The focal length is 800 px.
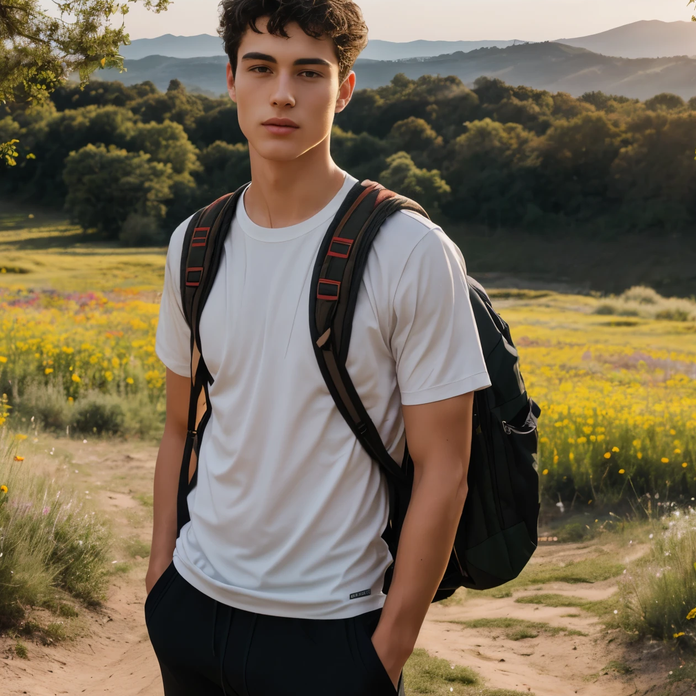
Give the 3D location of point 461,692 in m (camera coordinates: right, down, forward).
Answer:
(0.55, 1.65, 3.92)

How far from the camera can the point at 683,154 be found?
48.4 metres

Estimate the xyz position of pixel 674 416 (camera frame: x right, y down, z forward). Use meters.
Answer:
(3.25, 0.68, 8.03)

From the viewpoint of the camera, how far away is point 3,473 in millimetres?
4837

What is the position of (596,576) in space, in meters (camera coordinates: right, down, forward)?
(1.80, 1.66, 5.88)

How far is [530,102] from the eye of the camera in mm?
64781

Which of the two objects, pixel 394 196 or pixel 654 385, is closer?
pixel 394 196

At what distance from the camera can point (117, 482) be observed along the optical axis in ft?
23.4

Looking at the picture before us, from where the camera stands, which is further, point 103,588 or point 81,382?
point 81,382

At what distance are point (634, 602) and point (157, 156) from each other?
6175 cm

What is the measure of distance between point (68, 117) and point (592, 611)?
6732 cm

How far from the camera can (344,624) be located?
5.30 ft

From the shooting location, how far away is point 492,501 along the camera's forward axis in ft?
5.80

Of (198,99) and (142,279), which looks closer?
(142,279)

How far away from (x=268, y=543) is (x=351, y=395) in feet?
1.18

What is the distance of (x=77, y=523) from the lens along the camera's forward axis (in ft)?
16.7

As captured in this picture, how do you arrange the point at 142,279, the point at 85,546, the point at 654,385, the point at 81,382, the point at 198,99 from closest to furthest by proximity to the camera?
1. the point at 85,546
2. the point at 81,382
3. the point at 654,385
4. the point at 142,279
5. the point at 198,99

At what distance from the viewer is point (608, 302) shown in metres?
37.2

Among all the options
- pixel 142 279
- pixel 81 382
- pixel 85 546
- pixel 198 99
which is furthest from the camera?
pixel 198 99

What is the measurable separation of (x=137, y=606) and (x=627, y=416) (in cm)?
508

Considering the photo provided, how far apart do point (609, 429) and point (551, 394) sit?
1.96m

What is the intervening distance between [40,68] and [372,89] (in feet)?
225

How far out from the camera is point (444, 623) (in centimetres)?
522
